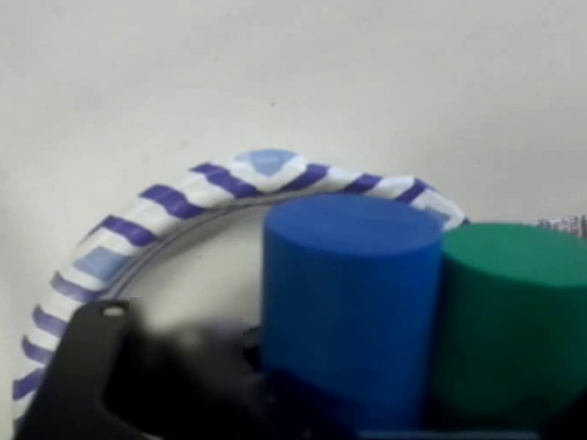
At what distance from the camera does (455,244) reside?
0.119 m

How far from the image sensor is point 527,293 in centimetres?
10.5

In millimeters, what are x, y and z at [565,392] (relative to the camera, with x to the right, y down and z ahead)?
(44, 28, 105)

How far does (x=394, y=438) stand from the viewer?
0.292 ft

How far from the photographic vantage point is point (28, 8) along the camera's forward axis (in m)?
0.165

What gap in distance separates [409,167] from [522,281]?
4.29 inches

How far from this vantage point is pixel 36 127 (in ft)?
0.573

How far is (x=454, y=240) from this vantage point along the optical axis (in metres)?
0.121

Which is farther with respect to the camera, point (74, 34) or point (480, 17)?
point (480, 17)

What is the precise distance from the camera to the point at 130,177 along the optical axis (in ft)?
0.611

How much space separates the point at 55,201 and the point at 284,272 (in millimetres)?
102

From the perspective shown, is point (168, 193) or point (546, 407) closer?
point (546, 407)

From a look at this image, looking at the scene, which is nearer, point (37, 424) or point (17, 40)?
point (37, 424)

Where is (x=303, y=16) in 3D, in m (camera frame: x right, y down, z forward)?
(0.003, -0.059, 0.186)

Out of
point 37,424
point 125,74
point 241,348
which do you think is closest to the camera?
point 37,424

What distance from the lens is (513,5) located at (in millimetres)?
204

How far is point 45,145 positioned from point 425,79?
0.117m

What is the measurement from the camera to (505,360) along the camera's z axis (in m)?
0.105

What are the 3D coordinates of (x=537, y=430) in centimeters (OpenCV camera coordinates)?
(3.5, 3.0, 9.3)

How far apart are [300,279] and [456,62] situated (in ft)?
0.411

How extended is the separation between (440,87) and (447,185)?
33mm

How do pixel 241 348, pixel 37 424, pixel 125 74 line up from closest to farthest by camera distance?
1. pixel 37 424
2. pixel 241 348
3. pixel 125 74

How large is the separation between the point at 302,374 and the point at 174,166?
9.9 cm
